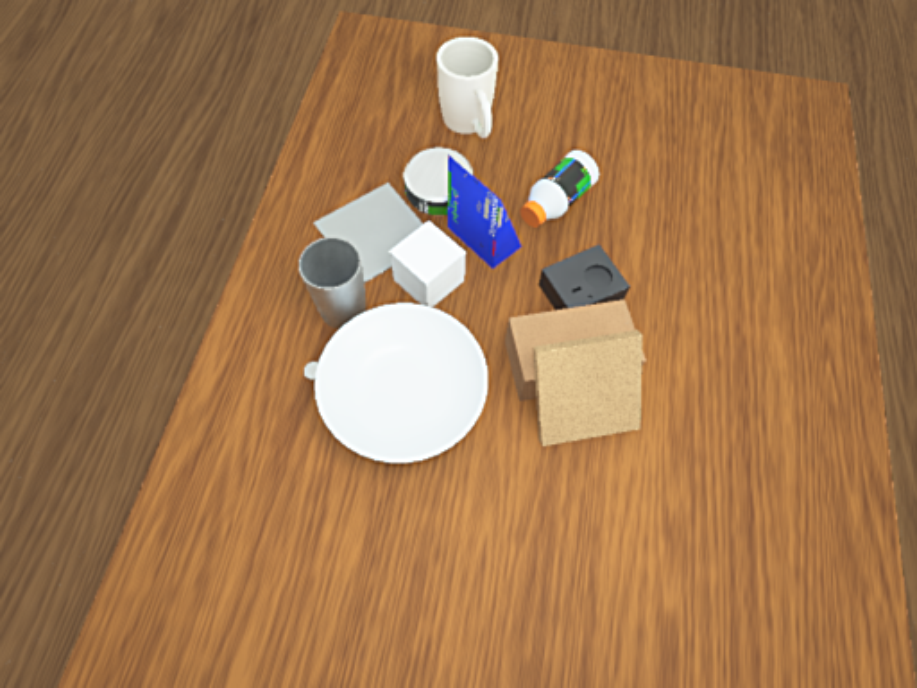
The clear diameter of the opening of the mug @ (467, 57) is 6.5 cm.
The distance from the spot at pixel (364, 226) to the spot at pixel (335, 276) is 9.6 cm.
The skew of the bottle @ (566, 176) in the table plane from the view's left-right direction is 48 deg.
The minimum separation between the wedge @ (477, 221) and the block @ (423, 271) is 3.7 cm.
